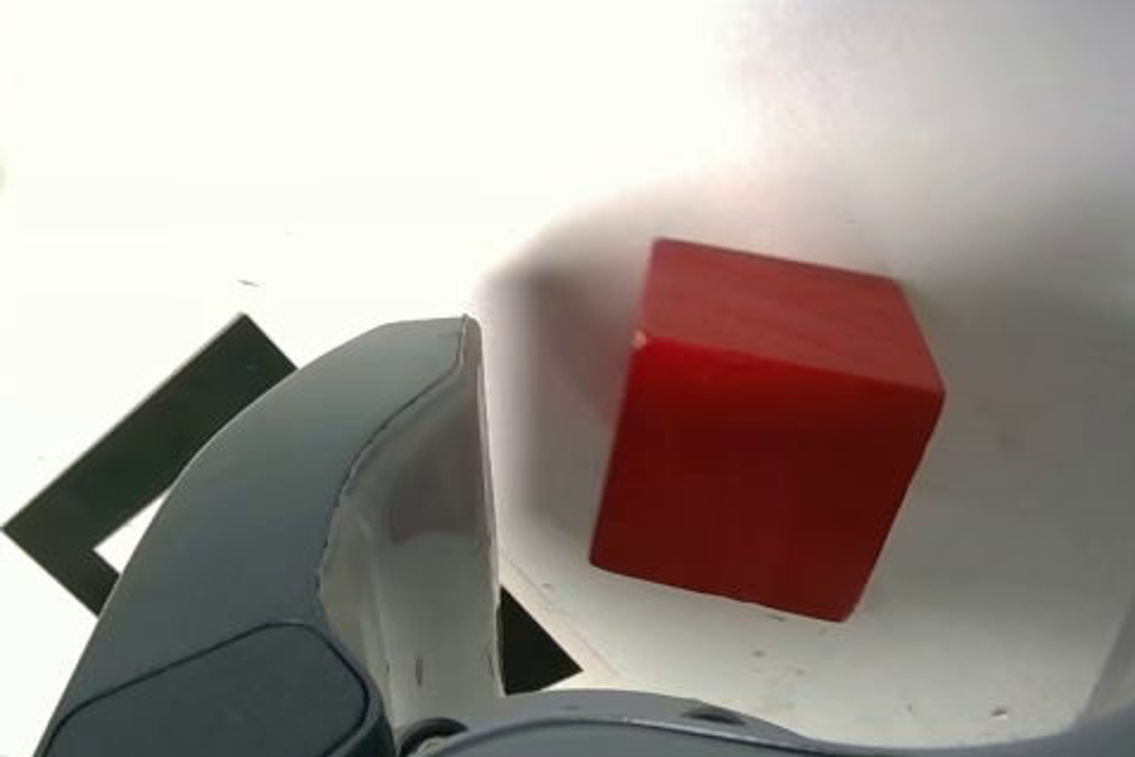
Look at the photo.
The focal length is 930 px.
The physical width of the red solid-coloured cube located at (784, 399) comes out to 4 cm.
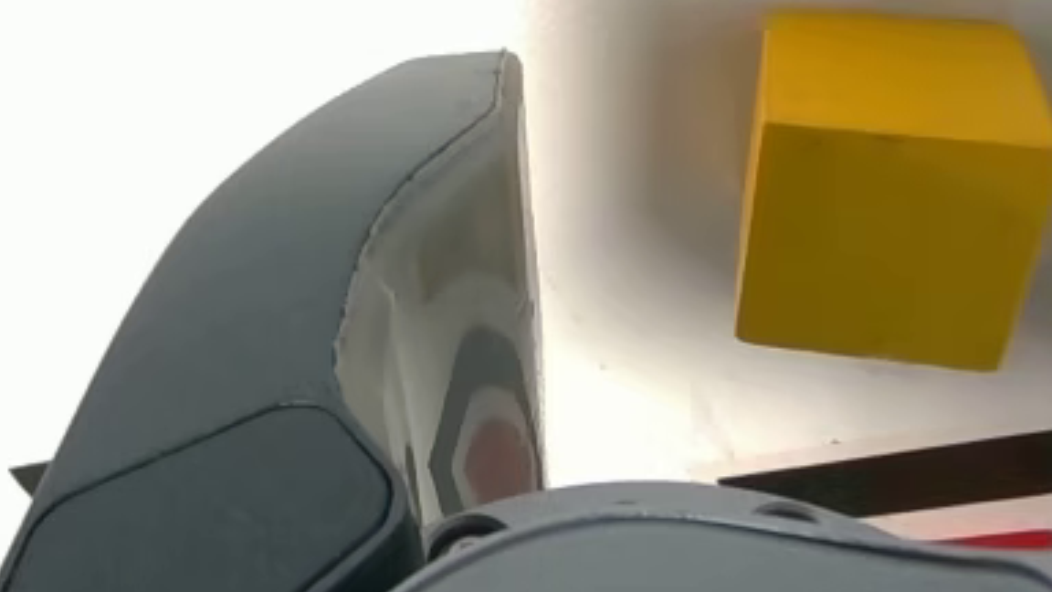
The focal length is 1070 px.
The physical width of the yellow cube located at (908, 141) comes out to 4 cm.
